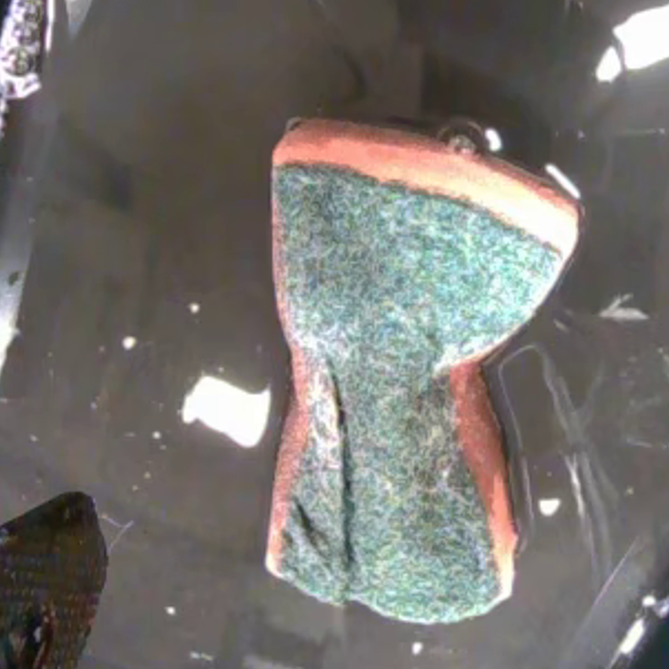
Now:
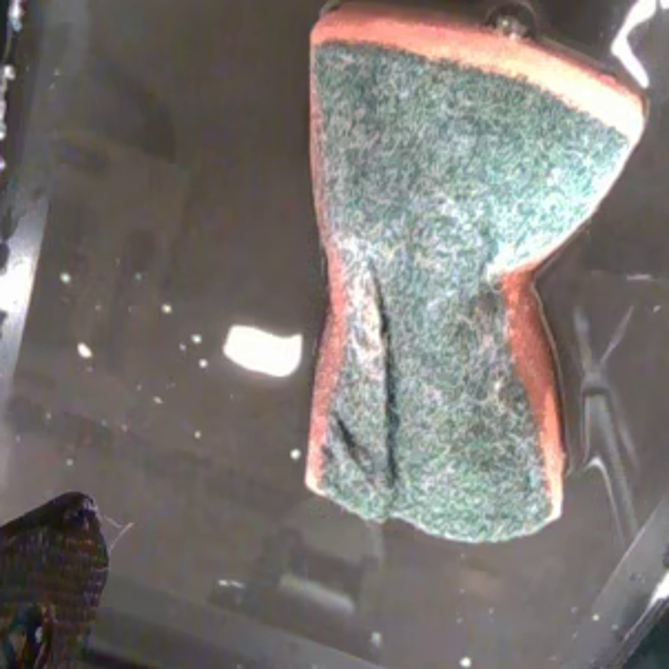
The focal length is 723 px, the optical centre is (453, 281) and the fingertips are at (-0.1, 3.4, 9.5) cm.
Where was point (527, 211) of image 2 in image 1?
[470, 317]
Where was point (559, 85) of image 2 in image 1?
[499, 204]
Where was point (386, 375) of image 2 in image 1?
[342, 464]
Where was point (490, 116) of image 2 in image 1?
[435, 233]
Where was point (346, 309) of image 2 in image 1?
[307, 400]
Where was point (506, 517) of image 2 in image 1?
[457, 598]
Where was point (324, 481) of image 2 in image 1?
[283, 565]
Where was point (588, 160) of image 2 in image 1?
[524, 273]
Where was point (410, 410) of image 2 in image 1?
[364, 499]
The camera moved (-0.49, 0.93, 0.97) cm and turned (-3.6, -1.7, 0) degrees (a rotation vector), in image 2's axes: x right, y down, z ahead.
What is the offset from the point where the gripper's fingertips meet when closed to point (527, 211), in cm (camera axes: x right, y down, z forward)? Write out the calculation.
In image 1: (470, 317)
Lens distortion: small
With the camera's turn undone = (470, 317) rotated by (3.6, 1.7, 0) degrees = (491, 272)
Disparity in y = 272 - 211 = 61 px
Pixels from centre = 272 - 281 = -9 px
Depth = (focal length · move down - pixels from centre · move ahead) / disparity = (723 · 0.93 - (-9) · 0.97) / 61 = (672.39 - (-8.73)) / 61 = 681.12 / 61 = 11.2 cm
Right of the camera = (x - centre x) · depth / focal length = (527 - 453) · 11.2 / 723 = 1.1 cm
Down from the camera = (y - centre y) · depth / focal length = (211 - 281) · 11.2 / 723 = -1.1 cm
From the fingertips = (right, down, depth) - fingertips = (1.1, -1.1, 11.2) - (-0.1, 3.4, 9.5) = (1.2, -4.5, 1.7) cm
If I closed now, would that point be between the fingertips? no
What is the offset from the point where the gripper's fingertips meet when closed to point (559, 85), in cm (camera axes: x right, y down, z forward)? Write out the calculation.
In image 1: (499, 204)
Lens distortion: small
With the camera's turn undone = (499, 204) rotated by (3.6, 1.7, 0) degrees = (521, 157)
Disparity in y = 157 - 85 = 72 px
Pixels from centre = 157 - 281 = -124 px
Depth = (focal length · move down - pixels from centre · move ahead) / disparity = (723 · 0.93 - (-124) · 0.97) / 72 = (672.39 - (-120.28)) / 72 = 792.67 / 72 = 11.0 cm
Right of the camera = (x - centre x) · depth / focal length = (559 - 453) · 11.0 / 723 = 1.6 cm
Down from the camera = (y - centre y) · depth / focal length = (85 - 281) · 11.0 / 723 = -3.0 cm
From the fingertips = (right, down, depth) - fingertips = (1.6, -3.0, 11.0) - (-0.1, 3.4, 9.5) = (1.7, -6.4, 1.5) cm
If I closed now, would that point be between the fingertips? no
